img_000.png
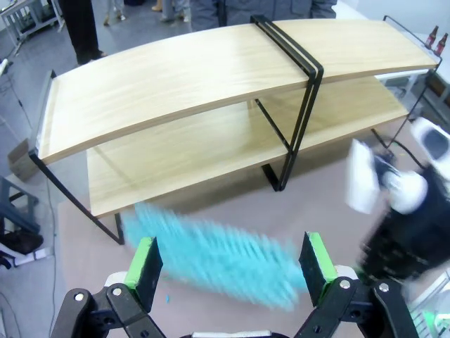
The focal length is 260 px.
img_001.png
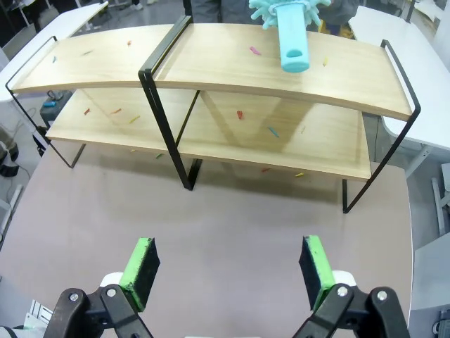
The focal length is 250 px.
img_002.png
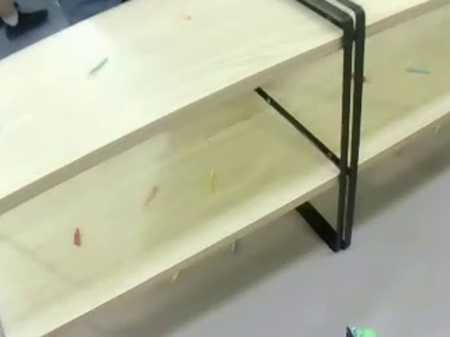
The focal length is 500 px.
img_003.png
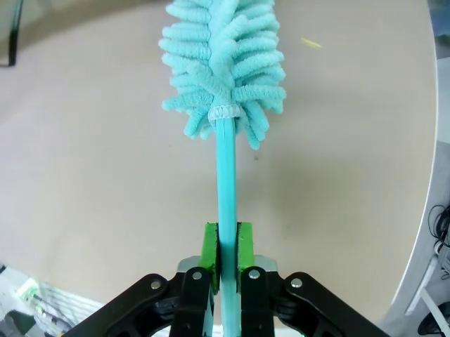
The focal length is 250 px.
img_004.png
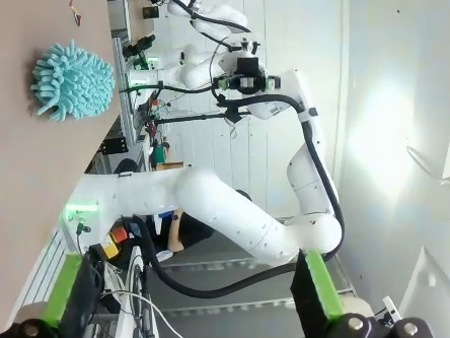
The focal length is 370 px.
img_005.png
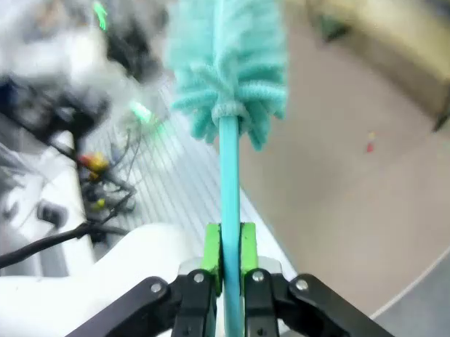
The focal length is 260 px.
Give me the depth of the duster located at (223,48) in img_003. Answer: approximately 4.8 inches
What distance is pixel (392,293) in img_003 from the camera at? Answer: approximately 11.4 inches
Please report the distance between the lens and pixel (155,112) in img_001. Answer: approximately 16.0 inches
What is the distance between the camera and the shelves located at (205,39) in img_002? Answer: approximately 17.3 inches
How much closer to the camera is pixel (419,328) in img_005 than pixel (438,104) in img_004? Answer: 64.8 inches
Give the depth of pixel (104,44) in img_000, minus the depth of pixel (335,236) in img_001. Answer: 66.7 inches
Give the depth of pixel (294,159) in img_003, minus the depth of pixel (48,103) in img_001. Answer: -54.2 inches
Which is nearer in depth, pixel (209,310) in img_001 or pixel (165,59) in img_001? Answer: pixel (165,59) in img_001
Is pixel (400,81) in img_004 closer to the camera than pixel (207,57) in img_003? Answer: no
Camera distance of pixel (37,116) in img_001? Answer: approximately 81.0 inches
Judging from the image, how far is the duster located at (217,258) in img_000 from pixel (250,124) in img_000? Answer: approximately 12.4 inches
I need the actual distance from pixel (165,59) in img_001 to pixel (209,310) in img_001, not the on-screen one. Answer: approximately 19.5 inches
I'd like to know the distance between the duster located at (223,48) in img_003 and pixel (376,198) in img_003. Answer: approximately 9.6 inches
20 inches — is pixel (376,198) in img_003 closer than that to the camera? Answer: yes
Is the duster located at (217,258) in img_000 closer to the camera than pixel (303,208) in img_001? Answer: yes
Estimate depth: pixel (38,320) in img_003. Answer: approximately 28.0 inches
